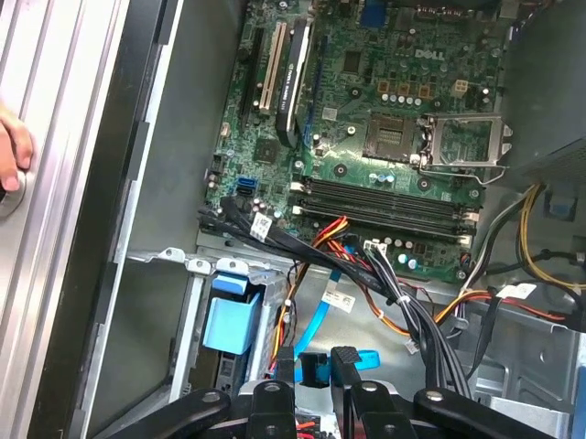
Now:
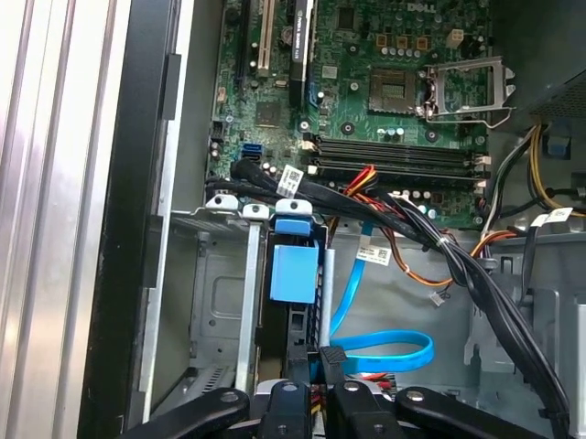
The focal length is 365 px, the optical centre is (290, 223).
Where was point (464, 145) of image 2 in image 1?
[457, 197]
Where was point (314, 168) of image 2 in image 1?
[298, 209]
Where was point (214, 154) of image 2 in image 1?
[211, 185]
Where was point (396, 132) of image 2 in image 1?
[386, 178]
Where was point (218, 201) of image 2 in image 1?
[169, 253]
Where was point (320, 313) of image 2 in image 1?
[250, 363]
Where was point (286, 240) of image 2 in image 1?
[223, 295]
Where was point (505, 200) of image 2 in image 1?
[496, 257]
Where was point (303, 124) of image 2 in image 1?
[297, 163]
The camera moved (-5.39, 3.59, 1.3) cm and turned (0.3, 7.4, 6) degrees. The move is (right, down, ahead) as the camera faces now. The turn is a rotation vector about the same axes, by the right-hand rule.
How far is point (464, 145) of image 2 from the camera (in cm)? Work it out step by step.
Match in image 1: (457, 197)
Lens distortion: small
With the camera's turn undone = (457, 197) rotated by (-0.3, -7.4, -6) degrees = (400, 186)
Disparity in x = 400 - 464 = -64 px
Pixels from centre = 400 - 290 = 110 px
Depth = (focal length · move right - pixels from centre · move ahead) / disparity = (365 · (-5.39) - 110 · 1.3) / (-64) = (-1967.35 - 143) / (-64) = -2110.35 / (-64) = 33.0 cm
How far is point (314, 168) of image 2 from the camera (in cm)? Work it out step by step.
Match in image 1: (298, 209)
Lens distortion: small
With the camera's turn undone = (298, 209) rotated by (-0.3, -7.4, -6) degrees = (249, 213)
Disparity in x = 249 - 314 = -65 px
Pixels from centre = 249 - 290 = -41 px
Depth = (focal length · move right - pixels from centre · move ahead) / disparity = (365 · (-5.39) - (-41) · 1.3) / (-65) = (-1967.35 - (-53.3)) / (-65) = -1914.05 / (-65) = 29.4 cm
